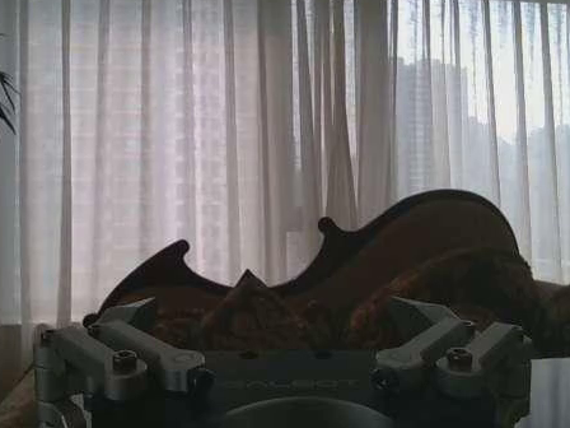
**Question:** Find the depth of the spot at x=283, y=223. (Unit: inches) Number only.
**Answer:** 97.4

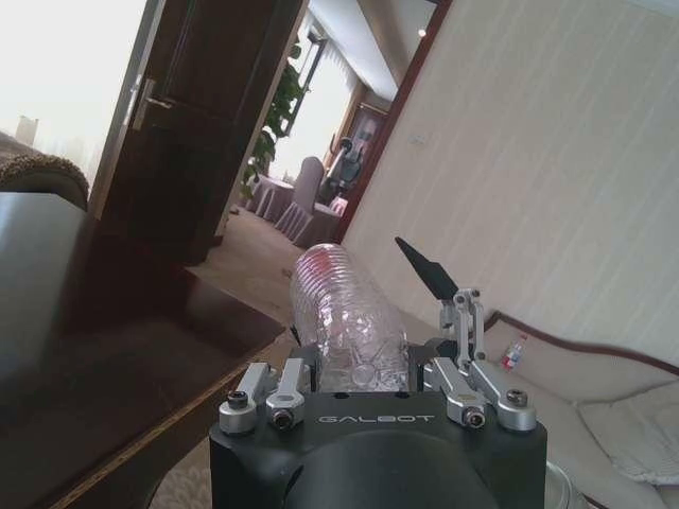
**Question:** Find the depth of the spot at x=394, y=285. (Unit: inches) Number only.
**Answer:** 89.6

